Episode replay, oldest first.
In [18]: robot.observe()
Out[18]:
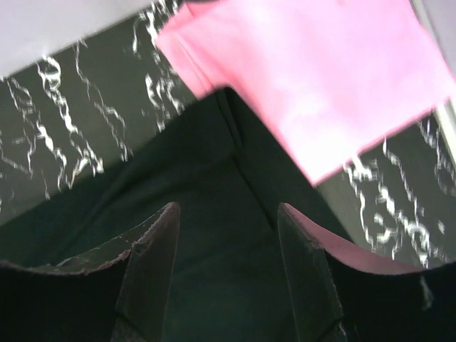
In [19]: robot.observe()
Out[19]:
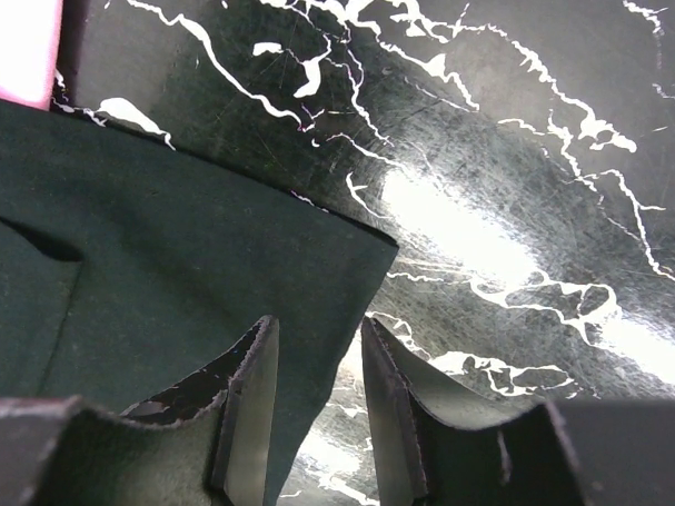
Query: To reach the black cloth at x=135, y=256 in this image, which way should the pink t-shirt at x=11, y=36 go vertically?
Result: Down
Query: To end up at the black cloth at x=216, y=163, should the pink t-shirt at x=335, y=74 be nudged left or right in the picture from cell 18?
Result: Left
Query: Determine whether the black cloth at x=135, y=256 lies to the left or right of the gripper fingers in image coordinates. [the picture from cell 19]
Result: Left
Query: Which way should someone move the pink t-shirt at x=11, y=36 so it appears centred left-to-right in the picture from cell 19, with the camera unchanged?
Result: Right
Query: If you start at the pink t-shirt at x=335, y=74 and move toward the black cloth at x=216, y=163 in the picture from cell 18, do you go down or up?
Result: Down
